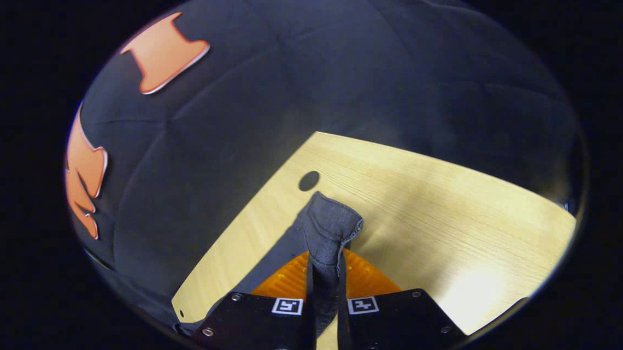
Q1. Estimate the true distance between the surface at (218, 281) and the surface at (285, 300).
A1. 44.3 cm

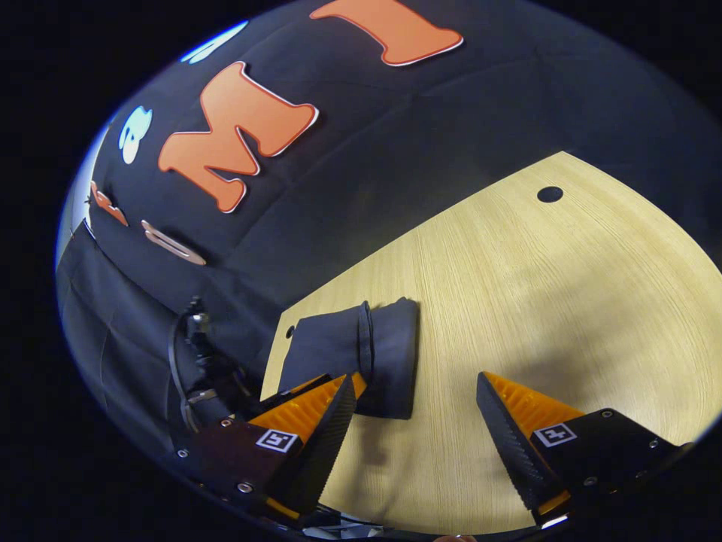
Q2. Estimate the true distance between the surface at (451, 356) and the table at (565, 315).
A2. 17.2 cm

